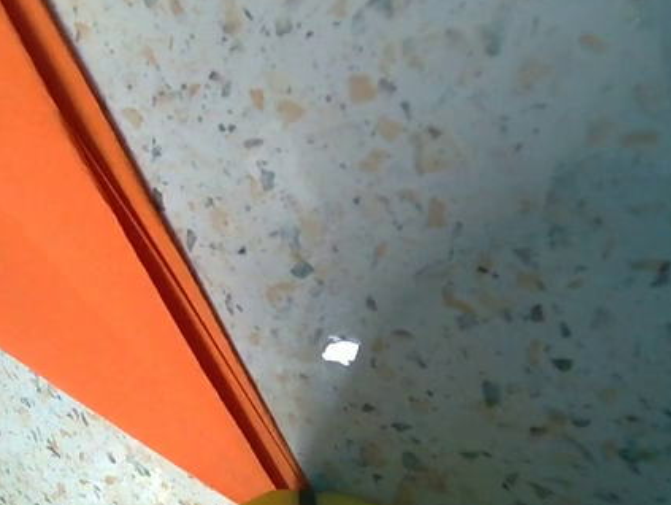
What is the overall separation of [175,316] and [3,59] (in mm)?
46

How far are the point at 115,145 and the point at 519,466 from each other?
6.6 cm

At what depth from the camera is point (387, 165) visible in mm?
66

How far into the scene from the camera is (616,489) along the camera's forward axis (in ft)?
0.21

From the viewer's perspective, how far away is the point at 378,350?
2.94 inches

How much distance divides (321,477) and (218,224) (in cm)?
3.9

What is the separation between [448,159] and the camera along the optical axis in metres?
0.06

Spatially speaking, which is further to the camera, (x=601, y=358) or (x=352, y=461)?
(x=352, y=461)

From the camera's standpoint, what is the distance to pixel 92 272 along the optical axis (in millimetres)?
98

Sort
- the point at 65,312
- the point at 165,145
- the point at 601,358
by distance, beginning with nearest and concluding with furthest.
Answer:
1. the point at 601,358
2. the point at 165,145
3. the point at 65,312

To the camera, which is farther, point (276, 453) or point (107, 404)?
point (107, 404)

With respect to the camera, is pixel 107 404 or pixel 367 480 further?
pixel 107 404

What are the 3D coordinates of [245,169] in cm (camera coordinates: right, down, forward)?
(-1.1, -1.0, 7.6)

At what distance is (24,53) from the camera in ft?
0.29

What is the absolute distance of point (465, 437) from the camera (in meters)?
0.07

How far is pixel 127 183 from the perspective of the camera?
0.09 meters

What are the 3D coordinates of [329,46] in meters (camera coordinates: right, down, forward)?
(-0.001, -0.021, 0.065)

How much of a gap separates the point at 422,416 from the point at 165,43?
55 mm

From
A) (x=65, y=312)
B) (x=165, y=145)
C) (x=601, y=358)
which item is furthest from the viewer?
(x=65, y=312)

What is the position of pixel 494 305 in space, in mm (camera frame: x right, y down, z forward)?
(16, 6, 65)

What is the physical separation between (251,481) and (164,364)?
2.3 centimetres

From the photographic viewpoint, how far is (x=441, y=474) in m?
0.08

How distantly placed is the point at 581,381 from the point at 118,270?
6.7 cm
